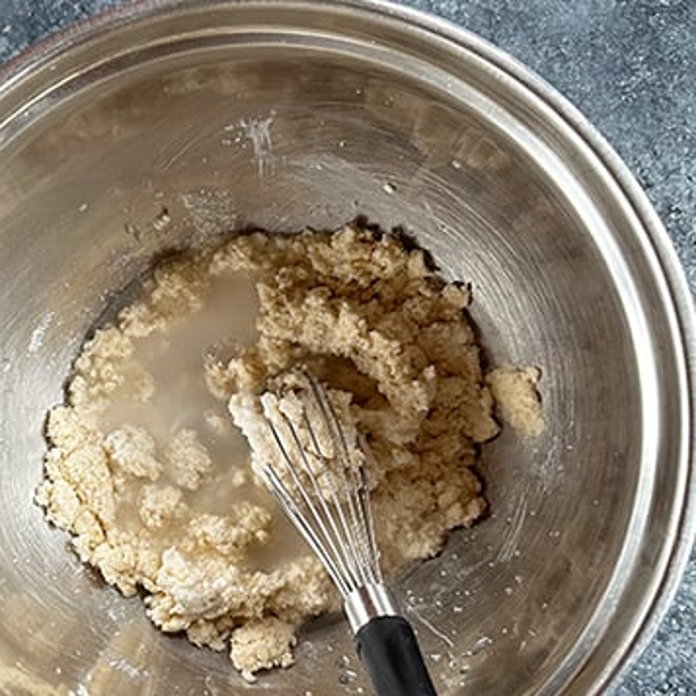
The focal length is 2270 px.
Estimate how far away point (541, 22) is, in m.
0.832
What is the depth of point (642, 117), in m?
0.833
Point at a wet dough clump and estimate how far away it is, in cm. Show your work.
Location: (197, 464)
Edge pixels: (84, 558), (463, 285)
Apparent size = sqrt((463 - 84)**2 + (558 - 285)**2) = 467 px
Real size ~ 16.8 cm
Distance from the camera = focal length * real size / apparent size = 2270 * 16.8 / 467 = 81.7 cm
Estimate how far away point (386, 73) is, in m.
0.737
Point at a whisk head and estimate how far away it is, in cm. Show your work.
Location: (320, 486)
Edge pixels: (279, 381), (375, 617)
Apparent size = sqrt((375 - 279)**2 + (617 - 381)**2) = 255 px
Real size ~ 9.1 cm
Distance from the camera = focal length * real size / apparent size = 2270 * 9.1 / 255 = 81.0 cm
